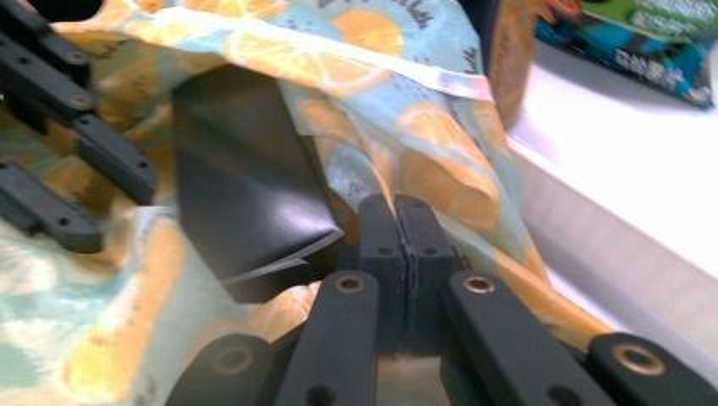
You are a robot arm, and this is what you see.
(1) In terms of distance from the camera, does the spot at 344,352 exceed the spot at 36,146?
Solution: Nope
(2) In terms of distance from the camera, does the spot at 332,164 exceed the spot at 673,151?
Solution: Nope
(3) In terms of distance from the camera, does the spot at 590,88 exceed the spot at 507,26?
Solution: Yep
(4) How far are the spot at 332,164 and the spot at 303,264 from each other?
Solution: Roughly 3.2 centimetres
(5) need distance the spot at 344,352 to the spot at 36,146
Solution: Roughly 18.9 centimetres
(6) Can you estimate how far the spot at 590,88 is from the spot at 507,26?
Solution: Roughly 9.8 centimetres
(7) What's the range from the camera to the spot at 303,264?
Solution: Roughly 9.8 centimetres
